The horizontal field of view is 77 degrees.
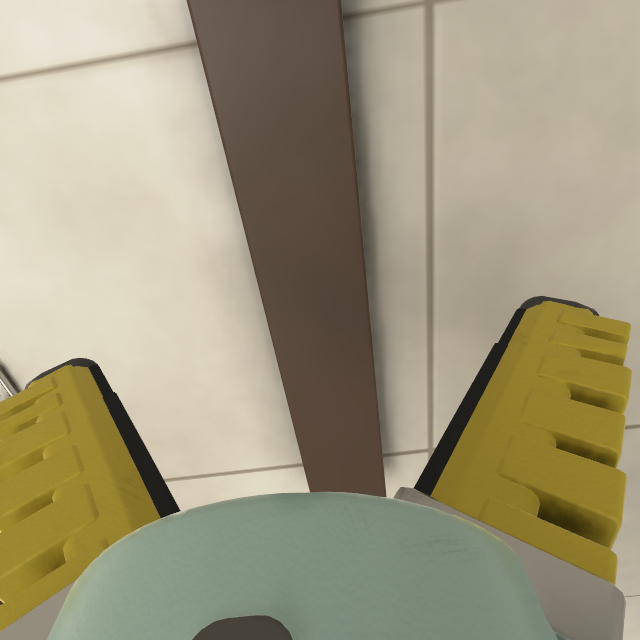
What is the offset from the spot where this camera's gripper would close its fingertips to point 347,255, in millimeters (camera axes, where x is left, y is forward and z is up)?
(-18, 95, 49)

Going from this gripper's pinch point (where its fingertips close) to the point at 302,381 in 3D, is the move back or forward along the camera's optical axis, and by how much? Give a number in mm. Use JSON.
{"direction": "forward", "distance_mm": 140}

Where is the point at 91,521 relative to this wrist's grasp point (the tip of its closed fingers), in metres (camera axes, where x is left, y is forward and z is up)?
(0.034, -0.052, -0.017)

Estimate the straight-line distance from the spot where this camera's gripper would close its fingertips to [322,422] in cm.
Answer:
16.9

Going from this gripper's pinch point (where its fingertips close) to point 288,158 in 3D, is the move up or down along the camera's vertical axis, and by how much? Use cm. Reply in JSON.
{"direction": "up", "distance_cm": 9.0}

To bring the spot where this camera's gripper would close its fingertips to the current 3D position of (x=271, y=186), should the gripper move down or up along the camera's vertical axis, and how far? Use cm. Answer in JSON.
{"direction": "up", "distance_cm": 7.9}

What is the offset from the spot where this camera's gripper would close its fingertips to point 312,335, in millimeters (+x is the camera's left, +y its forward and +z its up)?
(1, 122, 6)

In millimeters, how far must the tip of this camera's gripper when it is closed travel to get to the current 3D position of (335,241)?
107

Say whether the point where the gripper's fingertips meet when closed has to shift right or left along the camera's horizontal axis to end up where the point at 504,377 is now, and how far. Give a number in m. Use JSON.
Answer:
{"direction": "right", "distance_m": 0.040}

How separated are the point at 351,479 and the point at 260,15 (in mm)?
289

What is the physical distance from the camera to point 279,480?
0.355 metres

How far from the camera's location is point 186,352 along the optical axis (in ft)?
0.919

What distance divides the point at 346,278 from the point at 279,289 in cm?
3.7

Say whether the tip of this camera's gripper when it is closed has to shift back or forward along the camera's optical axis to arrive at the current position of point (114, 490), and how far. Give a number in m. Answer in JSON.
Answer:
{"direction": "back", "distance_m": 0.048}

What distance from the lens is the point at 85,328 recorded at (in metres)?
0.268

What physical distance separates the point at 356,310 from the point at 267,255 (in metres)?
0.059

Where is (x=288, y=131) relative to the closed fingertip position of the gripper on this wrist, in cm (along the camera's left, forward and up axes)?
(1.1, 6.4, 10.0)

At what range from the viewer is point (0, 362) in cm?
28.1

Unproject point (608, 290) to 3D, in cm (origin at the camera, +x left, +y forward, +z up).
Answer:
(-18.7, 26.1, 1.9)

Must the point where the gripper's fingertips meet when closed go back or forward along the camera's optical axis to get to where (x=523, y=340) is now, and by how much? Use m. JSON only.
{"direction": "back", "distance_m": 0.028}
